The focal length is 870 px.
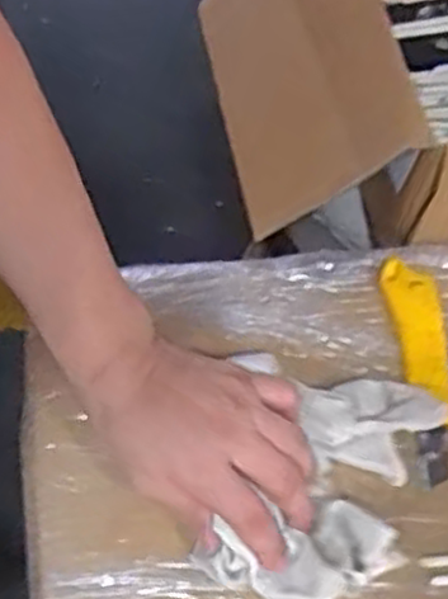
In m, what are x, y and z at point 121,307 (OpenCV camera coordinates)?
(-0.062, 0.005, 0.523)

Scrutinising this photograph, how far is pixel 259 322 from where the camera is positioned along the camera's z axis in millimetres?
653

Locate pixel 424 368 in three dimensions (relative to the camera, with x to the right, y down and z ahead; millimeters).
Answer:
(138, 48, 619)

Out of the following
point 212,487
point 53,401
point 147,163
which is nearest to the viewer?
point 212,487

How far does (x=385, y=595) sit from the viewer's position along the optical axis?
553mm

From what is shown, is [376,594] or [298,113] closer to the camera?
[376,594]

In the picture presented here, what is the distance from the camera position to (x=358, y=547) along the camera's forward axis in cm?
52.9

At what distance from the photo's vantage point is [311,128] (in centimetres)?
68.7

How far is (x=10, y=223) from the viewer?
0.47 m

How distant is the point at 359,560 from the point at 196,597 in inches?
4.13

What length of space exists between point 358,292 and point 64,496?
264mm

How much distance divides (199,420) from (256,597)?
13.0 cm

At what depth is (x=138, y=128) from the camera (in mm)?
1738

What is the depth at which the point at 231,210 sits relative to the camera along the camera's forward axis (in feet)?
5.55

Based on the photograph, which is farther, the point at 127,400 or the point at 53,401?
the point at 53,401

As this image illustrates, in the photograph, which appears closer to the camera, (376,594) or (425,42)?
(376,594)

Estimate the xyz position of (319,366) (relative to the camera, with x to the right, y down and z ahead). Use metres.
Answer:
(0.068, 0.049, 0.639)

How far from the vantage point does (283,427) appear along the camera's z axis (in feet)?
1.72

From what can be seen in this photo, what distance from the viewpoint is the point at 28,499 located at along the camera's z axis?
572mm

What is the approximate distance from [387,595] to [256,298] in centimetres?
23.2

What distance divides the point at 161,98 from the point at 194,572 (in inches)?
50.67

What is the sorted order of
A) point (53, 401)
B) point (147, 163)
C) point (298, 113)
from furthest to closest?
point (147, 163) > point (298, 113) > point (53, 401)

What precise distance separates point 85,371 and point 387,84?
0.31 metres
